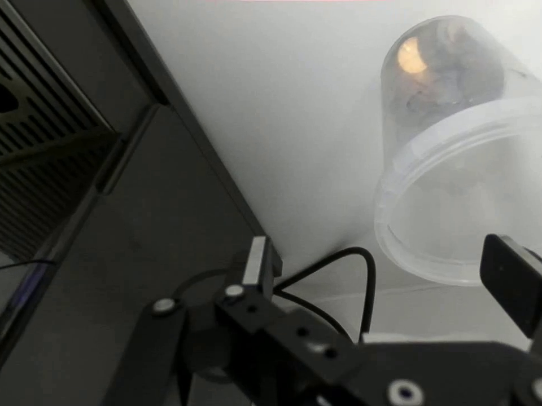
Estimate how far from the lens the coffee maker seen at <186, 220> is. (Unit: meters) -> 0.252
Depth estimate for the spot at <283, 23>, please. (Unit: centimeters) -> 24.2
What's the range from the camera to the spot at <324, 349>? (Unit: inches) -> 3.3
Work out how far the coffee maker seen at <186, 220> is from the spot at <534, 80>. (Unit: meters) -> 0.202
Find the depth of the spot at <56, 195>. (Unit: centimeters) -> 25.7
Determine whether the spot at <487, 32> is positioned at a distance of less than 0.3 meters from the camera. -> Yes.
